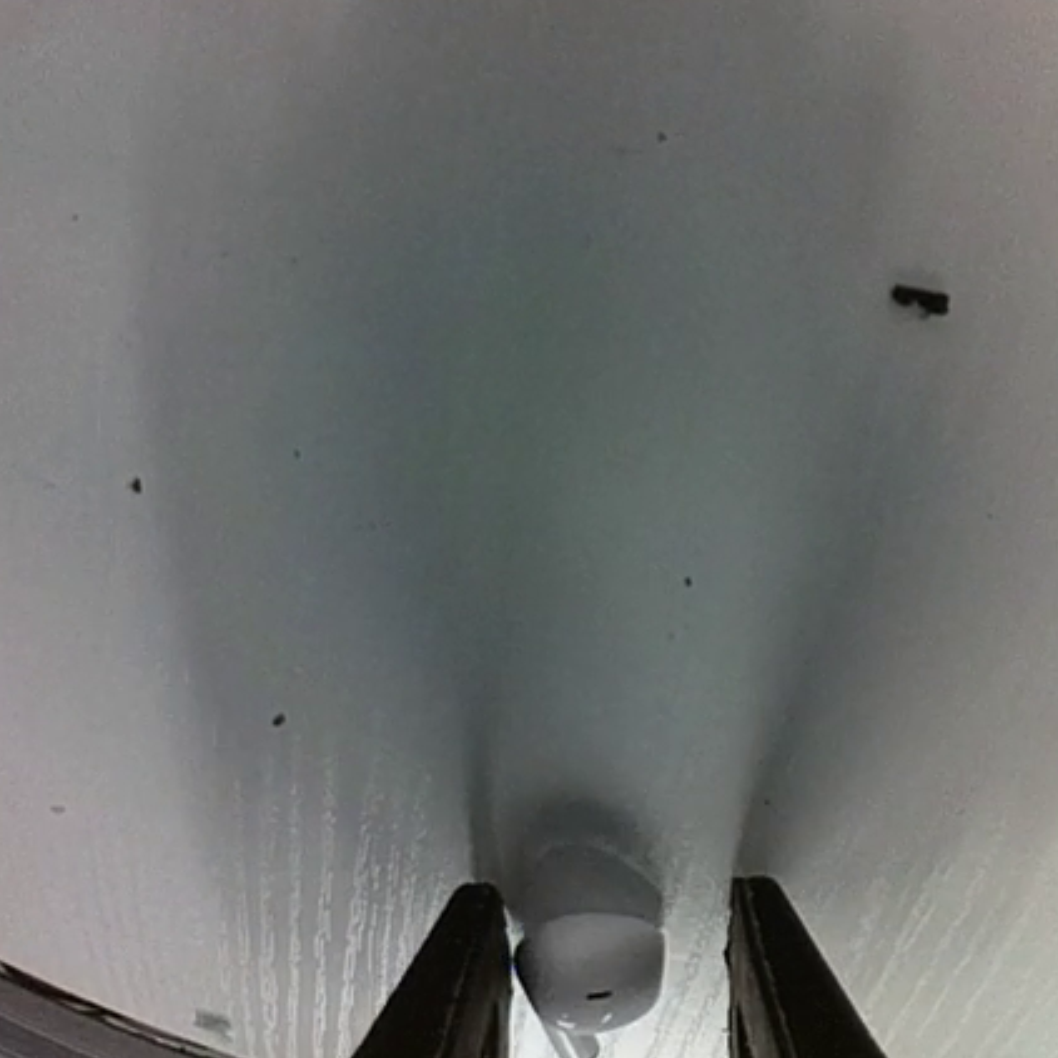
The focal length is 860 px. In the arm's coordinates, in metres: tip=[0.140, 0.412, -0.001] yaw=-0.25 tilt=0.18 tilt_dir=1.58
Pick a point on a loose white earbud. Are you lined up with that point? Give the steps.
Loose white earbud: pixel (587, 963)
Spot straight below the gripper: (621, 925)
Gap right in the image ~ -0.003 m
Gap up in the image ~ 0.001 m
Image right, in the arm's axes = (cos(yaw), sin(yaw)) = (cos(-0.25), sin(-0.25)) = (0.969, -0.247)
Image up, in the arm's axes = (-sin(yaw), cos(yaw)) = (0.247, 0.969)
Move = gap right * image right + gap up * image up = -0.003 * (0.969, -0.247) + 0.001 * (0.247, 0.969) = (-0.003, 0.002) m
Goal = tip + move = (0.140, 0.412) + (-0.003, 0.002) = (0.137, 0.414) m
Length of the move = sqrt((-0.003)**2 + 0.002**2) = 0.004 m
Lined up (within 0.02 m)? 0.004 < 0.02, so yes
